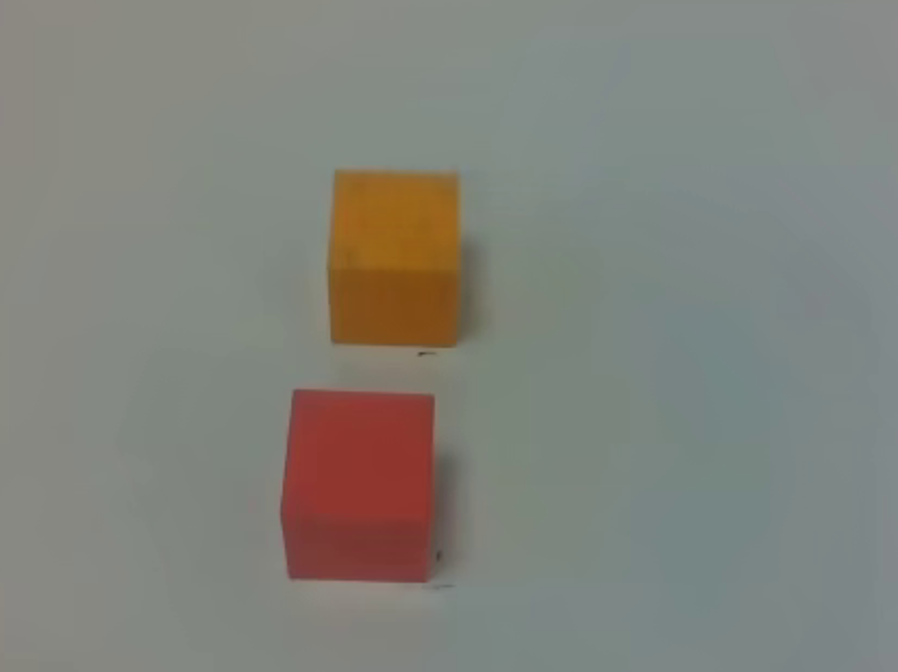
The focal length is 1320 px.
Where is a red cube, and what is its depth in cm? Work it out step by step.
Location: (357, 475)
Edges: (354, 579), (361, 394)
Apparent size = √((361 − 354)² + (579 − 394)²) = 185 px
Physical size ≈ 5.4 cm
Distance = focal length × physical size ÷ apparent size = 1320 × 5.4 ÷ 185 = 38.5 cm
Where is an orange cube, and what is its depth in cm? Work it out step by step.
Location: (392, 255)
Edges: (394, 172), (394, 344)
Apparent size = 344 − 172 = 172 px
Physical size ≈ 5.6 cm
Distance = focal length × physical size ÷ apparent size = 1320 × 5.6 ÷ 172 = 43.0 cm
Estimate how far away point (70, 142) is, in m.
0.491
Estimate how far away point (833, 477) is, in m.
0.428
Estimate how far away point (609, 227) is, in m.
0.489
